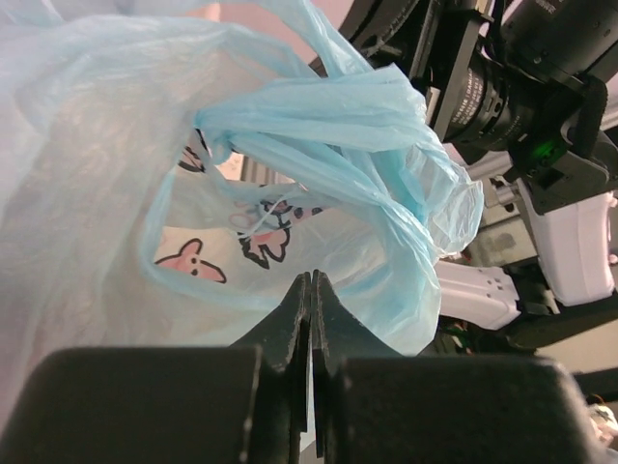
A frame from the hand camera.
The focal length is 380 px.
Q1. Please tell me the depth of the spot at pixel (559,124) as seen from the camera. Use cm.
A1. Close to 25.1 cm.

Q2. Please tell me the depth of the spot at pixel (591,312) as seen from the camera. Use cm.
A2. About 41.1 cm from the camera.

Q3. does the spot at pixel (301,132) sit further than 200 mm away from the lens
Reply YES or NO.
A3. NO

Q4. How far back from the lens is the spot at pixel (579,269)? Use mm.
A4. I'd say 377 mm.

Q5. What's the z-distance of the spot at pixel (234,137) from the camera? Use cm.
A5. I'd say 14.5 cm.

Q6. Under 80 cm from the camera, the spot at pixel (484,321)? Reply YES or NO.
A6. YES

